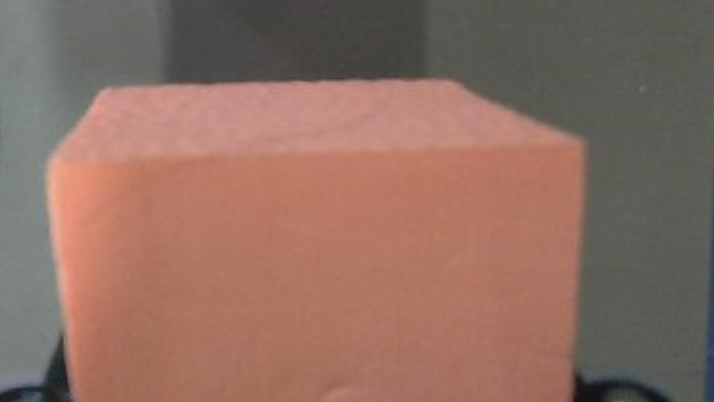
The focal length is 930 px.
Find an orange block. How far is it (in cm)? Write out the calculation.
Location: (317, 277)
Opposite edges: (66, 326), (573, 326)
Apparent span = 573 − 66 = 507 px
Real span ≈ 5.7 cm
Distance from the camera = focal length × real span ÷ apparent span = 930 × 5.7 ÷ 507 = 10.5 cm
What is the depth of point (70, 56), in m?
0.223
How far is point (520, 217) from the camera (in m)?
0.102
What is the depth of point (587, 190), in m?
0.226
